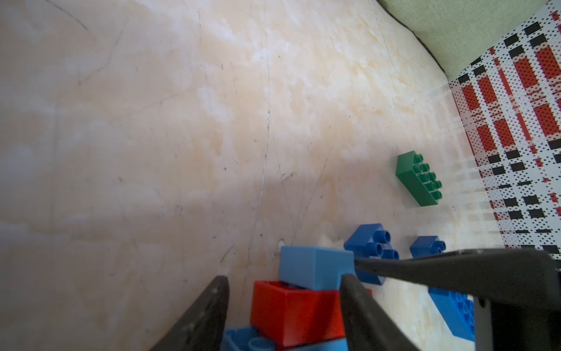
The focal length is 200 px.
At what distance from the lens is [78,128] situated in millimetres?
84

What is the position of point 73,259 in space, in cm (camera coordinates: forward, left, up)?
(7.5, 8.0, -3.1)

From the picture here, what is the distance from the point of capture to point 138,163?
0.094 metres

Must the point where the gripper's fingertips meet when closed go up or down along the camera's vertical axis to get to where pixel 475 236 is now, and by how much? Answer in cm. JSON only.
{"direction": "down", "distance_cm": 5.6}

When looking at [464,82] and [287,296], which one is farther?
[464,82]

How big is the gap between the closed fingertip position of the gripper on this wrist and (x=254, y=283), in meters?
0.023

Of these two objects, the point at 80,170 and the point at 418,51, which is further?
the point at 418,51

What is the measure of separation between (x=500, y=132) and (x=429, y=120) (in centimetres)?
33.6

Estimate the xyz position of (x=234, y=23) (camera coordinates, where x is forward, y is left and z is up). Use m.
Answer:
(0.149, 0.037, 0.106)

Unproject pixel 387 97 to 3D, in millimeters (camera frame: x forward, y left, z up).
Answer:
(278, -147, 100)

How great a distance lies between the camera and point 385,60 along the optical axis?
12.05 inches

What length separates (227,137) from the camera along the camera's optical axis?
124mm

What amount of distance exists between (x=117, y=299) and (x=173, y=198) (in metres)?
0.042

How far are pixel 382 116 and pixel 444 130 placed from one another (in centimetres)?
24.9

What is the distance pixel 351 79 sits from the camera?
231 millimetres

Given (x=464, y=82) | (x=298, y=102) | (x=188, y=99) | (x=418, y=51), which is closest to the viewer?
(x=188, y=99)

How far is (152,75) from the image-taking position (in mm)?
107

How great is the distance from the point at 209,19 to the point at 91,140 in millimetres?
105

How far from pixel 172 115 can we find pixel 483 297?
168 mm

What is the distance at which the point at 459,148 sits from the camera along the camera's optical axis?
439 millimetres

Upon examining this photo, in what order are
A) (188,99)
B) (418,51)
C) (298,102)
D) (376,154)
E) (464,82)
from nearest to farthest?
1. (188,99)
2. (298,102)
3. (376,154)
4. (418,51)
5. (464,82)

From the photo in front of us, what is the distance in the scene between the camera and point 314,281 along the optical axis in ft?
0.320

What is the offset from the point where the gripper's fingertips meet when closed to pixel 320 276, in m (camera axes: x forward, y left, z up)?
(0.004, -0.018, 0.002)

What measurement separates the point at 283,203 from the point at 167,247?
7.1 centimetres

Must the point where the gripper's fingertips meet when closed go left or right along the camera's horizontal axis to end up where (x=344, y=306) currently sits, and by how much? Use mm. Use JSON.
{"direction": "right", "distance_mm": 27}

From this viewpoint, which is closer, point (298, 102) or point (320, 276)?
point (320, 276)

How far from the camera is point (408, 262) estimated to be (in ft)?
0.353
